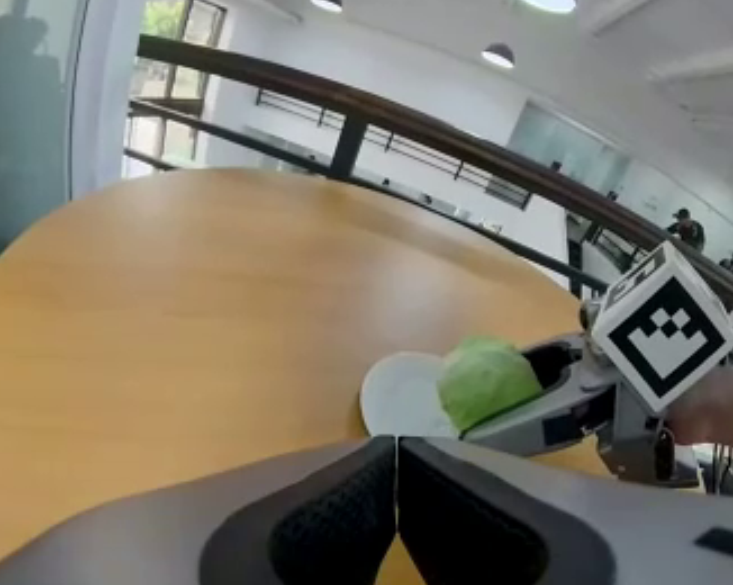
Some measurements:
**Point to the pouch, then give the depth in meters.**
I can't find the pouch in this picture.

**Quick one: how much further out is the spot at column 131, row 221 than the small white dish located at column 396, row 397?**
Approx. 0.11 m.

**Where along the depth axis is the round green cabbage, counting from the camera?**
Approx. 0.23 m.

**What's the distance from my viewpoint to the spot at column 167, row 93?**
Approx. 4.88 m.

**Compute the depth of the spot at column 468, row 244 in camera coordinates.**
Approx. 0.77 m.

